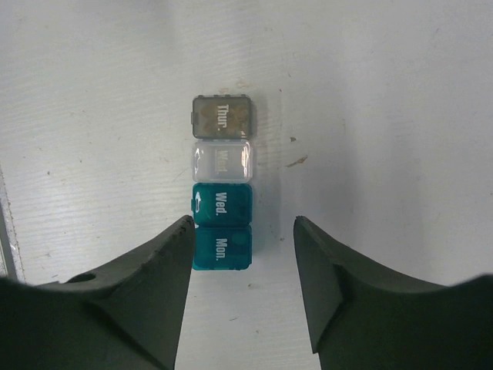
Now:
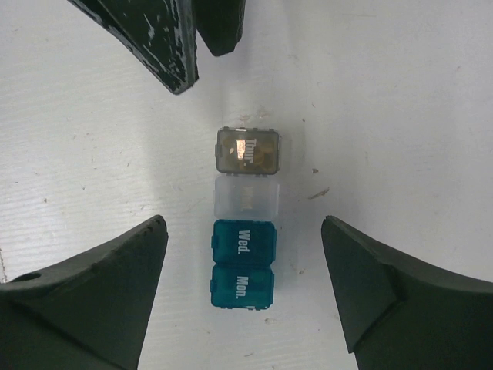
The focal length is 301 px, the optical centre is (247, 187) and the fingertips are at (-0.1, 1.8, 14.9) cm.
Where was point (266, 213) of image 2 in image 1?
[241, 175]
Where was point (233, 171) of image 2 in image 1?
[209, 137]
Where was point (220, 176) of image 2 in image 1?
[197, 142]
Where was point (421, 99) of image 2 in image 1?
[399, 64]
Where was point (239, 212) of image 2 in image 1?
[216, 175]
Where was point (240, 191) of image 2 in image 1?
[216, 155]
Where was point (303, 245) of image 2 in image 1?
[283, 213]
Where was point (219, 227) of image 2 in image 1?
[197, 191]
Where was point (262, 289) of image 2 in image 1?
[241, 250]
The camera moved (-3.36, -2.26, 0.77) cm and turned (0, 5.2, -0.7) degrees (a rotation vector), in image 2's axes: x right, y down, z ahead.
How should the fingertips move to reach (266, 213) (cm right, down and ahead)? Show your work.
In image 1: (241, 175)
Lens distortion: small
Without the rotation = (241, 175) rotated by (0, -5.2, 0.7) degrees = (214, 175)
Disparity in x = 214 - 266 = -52 px
Pixels from centre = 214 - 247 = -33 px
Depth = (focal length × move right - pixels from centre × move ahead) / disparity = (301 × (-3.36) - (-33) × 0.77) / (-52) = (-1011.36 - (-25.41)) / (-52) = -985.95 / (-52) = 19.0 cm
Right of the camera = (x - centre x) × depth / focal length = (266 - 247) × 19.0 / 301 = 1.2 cm
Down from the camera = (y - centre y) × depth / focal length = (213 - 187) × 19.0 / 301 = 1.6 cm
From the fingertips = (right, down, depth) - fingertips = (1.2, 1.6, 19.0) - (-0.1, 1.8, 14.9) = (1.3, -0.2, 4.1) cm
Would closing now pinch that exact spot? no
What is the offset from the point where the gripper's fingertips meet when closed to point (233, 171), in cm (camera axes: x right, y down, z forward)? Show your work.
In image 1: (209, 137)
Lens distortion: small
Without the rotation = (209, 137) rotated by (0, -5.2, 0.7) degrees = (181, 136)
Disparity in x = 181 - 233 = -52 px
Pixels from centre = 181 - 247 = -66 px
Depth = (focal length × move right - pixels from centre × move ahead) / disparity = (301 × (-3.36) - (-66) × 0.77) / (-52) = (-1011.36 - (-50.82)) / (-52) = -960.54 / (-52) = 18.5 cm
Right of the camera = (x - centre x) × depth / focal length = (233 - 247) × 18.5 / 301 = -0.9 cm
Down from the camera = (y - centre y) × depth / focal length = (171 - 187) × 18.5 / 301 = -1.0 cm
From the fingertips = (right, down, depth) - fingertips = (-0.9, -1.0, 18.5) - (-0.1, 1.8, 14.9) = (-0.8, -2.8, 3.6) cm
Would closing now pinch that exact spot? no
